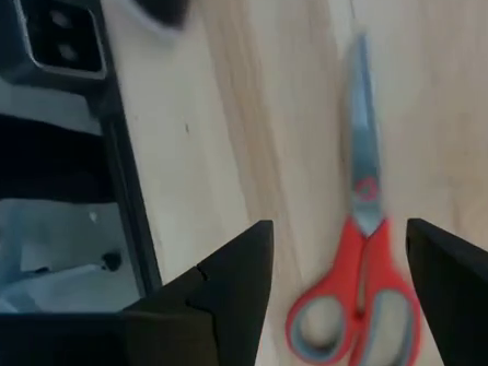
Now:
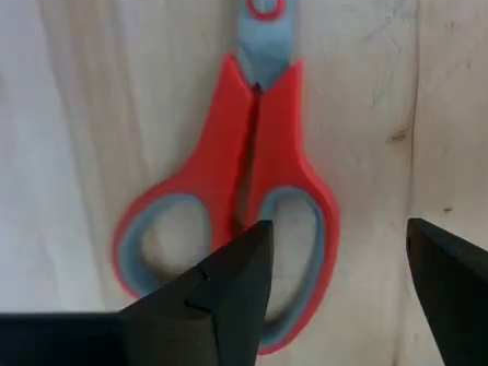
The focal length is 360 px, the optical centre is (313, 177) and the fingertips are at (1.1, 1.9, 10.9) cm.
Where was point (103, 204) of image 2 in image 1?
[279, 303]
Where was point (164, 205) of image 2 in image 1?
[314, 302]
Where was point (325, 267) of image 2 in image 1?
[415, 339]
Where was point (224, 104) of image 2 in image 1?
[346, 243]
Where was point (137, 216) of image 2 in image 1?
[299, 311]
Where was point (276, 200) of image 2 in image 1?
[380, 297]
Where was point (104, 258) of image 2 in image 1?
[279, 336]
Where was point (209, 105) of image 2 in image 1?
[338, 244]
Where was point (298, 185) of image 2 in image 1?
[392, 287]
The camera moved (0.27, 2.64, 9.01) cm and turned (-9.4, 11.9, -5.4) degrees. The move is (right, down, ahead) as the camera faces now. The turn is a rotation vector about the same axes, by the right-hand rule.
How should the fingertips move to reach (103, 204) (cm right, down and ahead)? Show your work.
In image 1: (279, 303)
Lens distortion: small
With the camera's turn undone = (279, 303) rotated by (9.4, -11.9, 5.4) degrees = (195, 236)
Parallax in x = 195 - 103 = 92 px
Pixels from centre = 195 - 313 = -118 px
Depth = (focal length * move right - pixels from centre * move ahead) / parallax = (360 * 0.27 - (-118) * 9.01) / 92 = (97.2 - (-1063.18)) / 92 = 1160.38 / 92 = 12.6 cm
Right of the camera = (x - centre x) * depth / focal length = (103 - 313) * 12.6 / 360 = -7.3 cm
Down from the camera = (y - centre y) * depth / focal length = (204 - 177) * 12.6 / 360 = 0.9 cm
Offset = (right, down, depth) - fingertips = (-7.3, 0.9, 12.6) - (1.1, 1.9, 10.9) = (-8.4, -1.0, 1.7) cm
If I closed now, would that point be between the fingertips? no
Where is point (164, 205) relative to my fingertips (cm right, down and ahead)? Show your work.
In image 1: (314, 302)
Lens distortion: small
With the camera's turn undone = (314, 302) rotated by (9.4, -11.9, 5.4) degrees = (231, 237)
Parallax in x = 231 - 164 = 67 px
Pixels from centre = 231 - 313 = -82 px
Depth = (focal length * move right - pixels from centre * move ahead) / parallax = (360 * 0.27 - (-82) * 9.01) / 67 = (97.2 - (-738.82)) / 67 = 836.02 / 67 = 12.5 cm
Right of the camera = (x - centre x) * depth / focal length = (164 - 313) * 12.5 / 360 = -5.2 cm
Down from the camera = (y - centre y) * depth / focal length = (205 - 177) * 12.5 / 360 = 1.0 cm
Offset = (right, down, depth) - fingertips = (-5.2, 1.0, 12.5) - (1.1, 1.9, 10.9) = (-6.3, -0.9, 1.6) cm
If I closed now, would that point be between the fingertips? no
